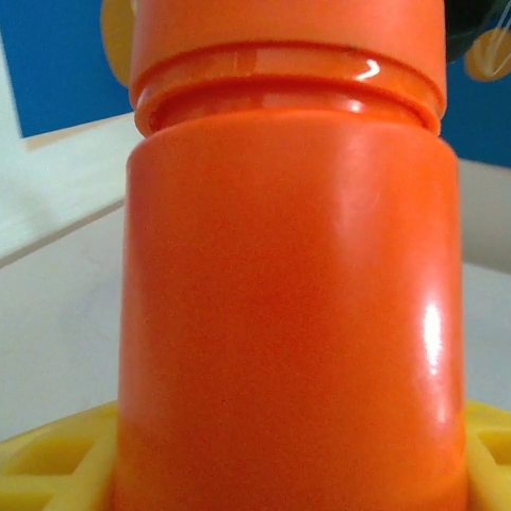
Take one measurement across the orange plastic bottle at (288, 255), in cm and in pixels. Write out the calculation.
Real span ≈ 4.8 cm
Edge pixels: (126, 255), (459, 255)
Apparent span = 459 − 126 = 333 px
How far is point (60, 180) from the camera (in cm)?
53.9
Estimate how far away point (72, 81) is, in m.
0.517
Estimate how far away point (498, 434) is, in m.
0.067
